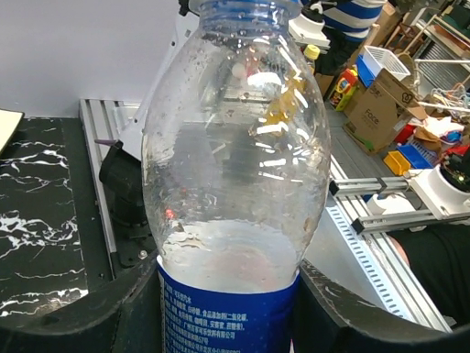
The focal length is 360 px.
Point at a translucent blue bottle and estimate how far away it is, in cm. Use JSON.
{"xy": [236, 148], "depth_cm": 9.3}
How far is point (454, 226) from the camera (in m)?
0.93
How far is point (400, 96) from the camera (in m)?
2.42
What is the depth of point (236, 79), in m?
0.09
